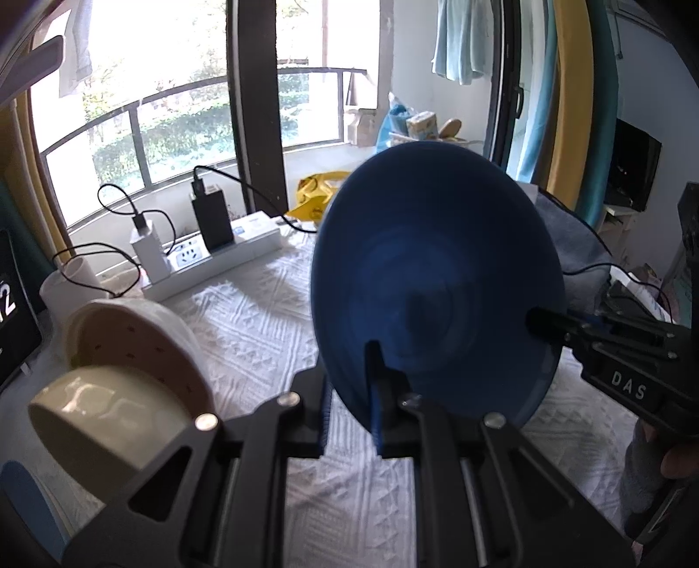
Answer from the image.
Q: Okay, the spot at pixel (294, 509) versus the spot at pixel (408, 232): which one's closer to the camera?
A: The spot at pixel (294, 509).
Q: Depth estimate for the spot at pixel (314, 400), please.
A: Approximately 3.2in.
Q: What is the true 3D distance from the spot at pixel (394, 504) to the spot at pixel (408, 232)?
A: Approximately 7.2in.
Q: State how much farther from the camera the spot at pixel (508, 400) is than the spot at pixel (277, 439).
A: Approximately 3.0in.
